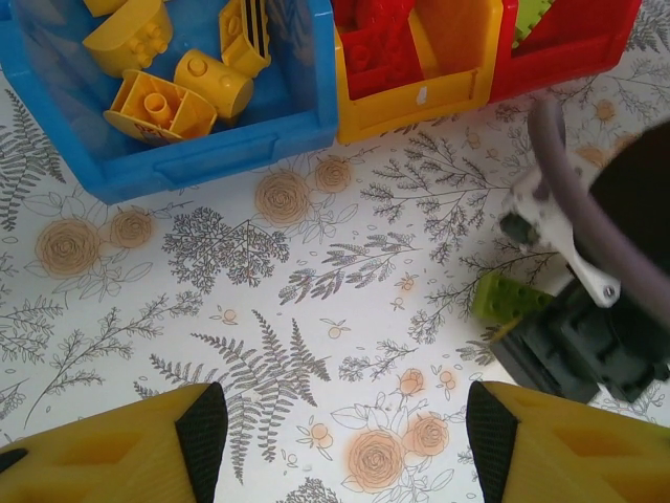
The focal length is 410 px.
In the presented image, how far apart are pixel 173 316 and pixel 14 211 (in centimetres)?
12.8

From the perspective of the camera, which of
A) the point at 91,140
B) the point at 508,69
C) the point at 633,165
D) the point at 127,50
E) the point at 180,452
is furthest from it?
the point at 508,69

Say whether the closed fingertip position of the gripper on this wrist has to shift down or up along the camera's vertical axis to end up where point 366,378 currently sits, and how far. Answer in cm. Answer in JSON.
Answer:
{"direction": "down", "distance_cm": 5.5}

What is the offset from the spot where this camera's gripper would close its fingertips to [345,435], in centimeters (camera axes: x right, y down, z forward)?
(0.3, 9.1, 18.5)

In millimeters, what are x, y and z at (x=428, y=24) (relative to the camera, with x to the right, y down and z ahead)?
(72, -182, 324)

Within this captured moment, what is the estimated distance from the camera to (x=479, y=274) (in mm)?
311

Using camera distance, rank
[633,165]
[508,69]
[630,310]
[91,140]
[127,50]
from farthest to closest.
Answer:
[508,69] > [127,50] > [91,140] > [630,310] > [633,165]

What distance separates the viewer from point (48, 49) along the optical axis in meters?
0.207

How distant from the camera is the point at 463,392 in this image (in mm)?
295

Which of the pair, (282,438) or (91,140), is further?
(282,438)

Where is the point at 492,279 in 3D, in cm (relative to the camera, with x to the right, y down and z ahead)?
(11.3, 2.0, 29.9)

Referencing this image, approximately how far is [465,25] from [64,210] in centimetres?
30.5

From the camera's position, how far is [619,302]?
203 millimetres

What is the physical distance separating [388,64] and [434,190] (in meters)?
0.099

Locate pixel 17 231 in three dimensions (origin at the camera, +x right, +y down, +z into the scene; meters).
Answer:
(-0.214, -0.014, 0.269)

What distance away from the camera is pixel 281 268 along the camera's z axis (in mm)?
290

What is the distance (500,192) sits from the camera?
32.5 centimetres

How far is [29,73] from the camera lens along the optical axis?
17.8cm

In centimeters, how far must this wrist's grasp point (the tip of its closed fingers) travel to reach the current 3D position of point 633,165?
12.9

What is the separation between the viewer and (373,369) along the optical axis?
0.946 ft

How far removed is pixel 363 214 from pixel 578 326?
15.8cm

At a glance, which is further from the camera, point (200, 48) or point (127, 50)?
point (200, 48)

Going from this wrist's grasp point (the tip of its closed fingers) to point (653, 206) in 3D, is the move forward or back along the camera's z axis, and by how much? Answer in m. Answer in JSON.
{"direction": "forward", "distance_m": 0.038}

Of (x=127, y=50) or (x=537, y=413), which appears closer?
(x=537, y=413)

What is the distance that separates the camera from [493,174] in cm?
32.7

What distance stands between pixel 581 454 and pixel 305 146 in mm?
234

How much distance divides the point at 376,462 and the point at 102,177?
249mm
